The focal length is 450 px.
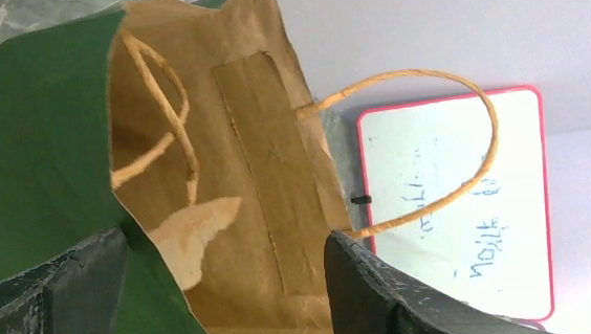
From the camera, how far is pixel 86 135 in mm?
154

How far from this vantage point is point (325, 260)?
0.477 ft

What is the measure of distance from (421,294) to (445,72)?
0.703m

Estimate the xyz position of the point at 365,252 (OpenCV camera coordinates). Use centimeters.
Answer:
(1.7, 2.2, 11.8)

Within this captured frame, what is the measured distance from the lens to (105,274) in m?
0.120

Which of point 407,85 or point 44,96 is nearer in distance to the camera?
point 44,96

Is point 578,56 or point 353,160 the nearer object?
point 578,56

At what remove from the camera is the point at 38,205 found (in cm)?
18.2

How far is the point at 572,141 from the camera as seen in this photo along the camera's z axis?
0.905m

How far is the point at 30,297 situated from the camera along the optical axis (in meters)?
0.080

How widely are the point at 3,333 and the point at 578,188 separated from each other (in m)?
0.982

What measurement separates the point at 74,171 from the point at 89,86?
33 mm

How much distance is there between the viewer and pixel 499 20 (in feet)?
2.019

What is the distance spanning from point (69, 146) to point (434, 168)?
74.8 centimetres

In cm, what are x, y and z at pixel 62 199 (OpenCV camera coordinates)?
(-9.2, 1.3, 16.9)

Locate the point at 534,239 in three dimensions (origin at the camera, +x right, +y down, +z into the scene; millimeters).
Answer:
(409, 126, 826)

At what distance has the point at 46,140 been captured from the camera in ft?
0.546

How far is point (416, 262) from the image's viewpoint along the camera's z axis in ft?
2.824

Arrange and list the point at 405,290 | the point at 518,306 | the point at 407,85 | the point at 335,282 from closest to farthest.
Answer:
the point at 405,290
the point at 335,282
the point at 407,85
the point at 518,306

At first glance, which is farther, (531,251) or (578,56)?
(531,251)

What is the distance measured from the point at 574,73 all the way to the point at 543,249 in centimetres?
29.8

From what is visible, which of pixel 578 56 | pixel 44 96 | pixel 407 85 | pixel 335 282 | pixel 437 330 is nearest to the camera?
pixel 437 330

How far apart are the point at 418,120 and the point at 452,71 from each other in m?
0.111
